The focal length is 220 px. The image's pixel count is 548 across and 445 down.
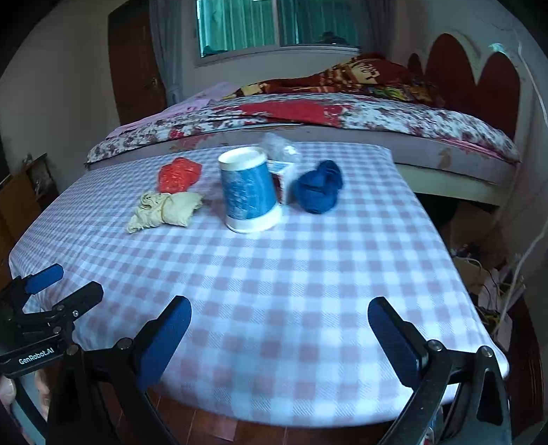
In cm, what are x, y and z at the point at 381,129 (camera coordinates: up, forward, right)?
(26.3, 50.3, 29.6)

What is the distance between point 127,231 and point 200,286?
196 millimetres

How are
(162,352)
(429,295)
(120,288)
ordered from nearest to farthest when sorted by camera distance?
(162,352)
(429,295)
(120,288)

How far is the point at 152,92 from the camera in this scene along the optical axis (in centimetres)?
173.9

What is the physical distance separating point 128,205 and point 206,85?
1.93m

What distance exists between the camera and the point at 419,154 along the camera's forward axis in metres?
0.52

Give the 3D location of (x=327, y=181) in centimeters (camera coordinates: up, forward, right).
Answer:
(4.7, 23.7, 6.1)

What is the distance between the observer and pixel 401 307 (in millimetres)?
146

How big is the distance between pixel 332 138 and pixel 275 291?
496 mm

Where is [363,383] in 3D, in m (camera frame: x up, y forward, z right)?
(-0.107, 0.105, 0.060)

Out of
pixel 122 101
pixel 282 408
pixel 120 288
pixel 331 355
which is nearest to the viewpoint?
pixel 282 408

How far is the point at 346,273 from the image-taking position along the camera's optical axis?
0.606ft

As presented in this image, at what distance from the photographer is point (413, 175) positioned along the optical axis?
22.55 inches

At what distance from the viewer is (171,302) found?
3.74 inches

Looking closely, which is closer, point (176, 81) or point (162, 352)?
point (162, 352)

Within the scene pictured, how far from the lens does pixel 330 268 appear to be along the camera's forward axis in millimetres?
193

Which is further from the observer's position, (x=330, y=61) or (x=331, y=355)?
(x=330, y=61)

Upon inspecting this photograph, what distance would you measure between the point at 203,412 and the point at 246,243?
0.18 meters

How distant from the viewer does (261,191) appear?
0.23m

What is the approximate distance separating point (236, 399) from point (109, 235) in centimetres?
32.0

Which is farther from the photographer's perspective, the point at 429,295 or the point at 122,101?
the point at 122,101

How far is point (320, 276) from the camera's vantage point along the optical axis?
0.611 ft

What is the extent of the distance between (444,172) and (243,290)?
0.73 meters
